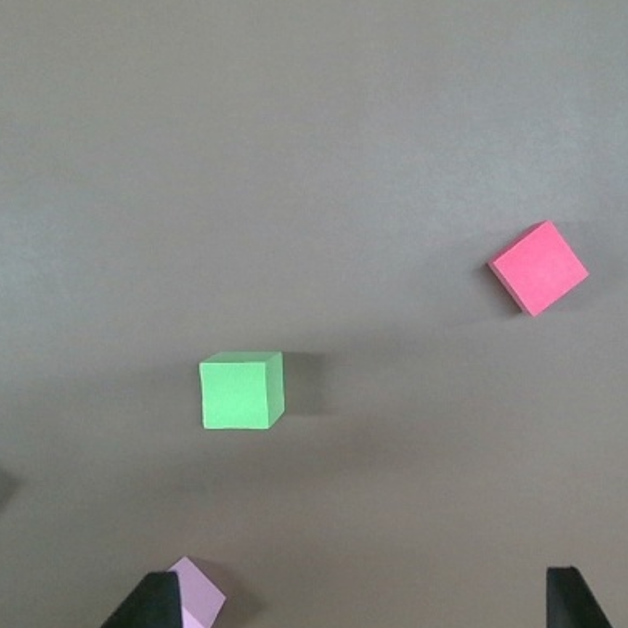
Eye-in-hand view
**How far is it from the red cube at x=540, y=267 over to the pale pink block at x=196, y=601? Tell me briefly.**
Around 44.7cm, point to point.

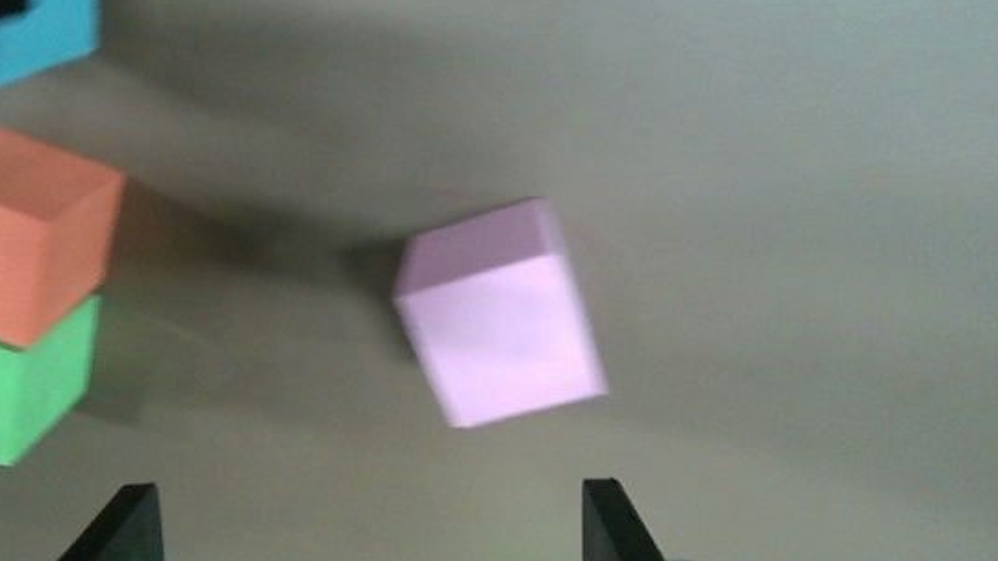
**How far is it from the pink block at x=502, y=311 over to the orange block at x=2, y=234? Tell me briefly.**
Around 18.4cm, point to point.

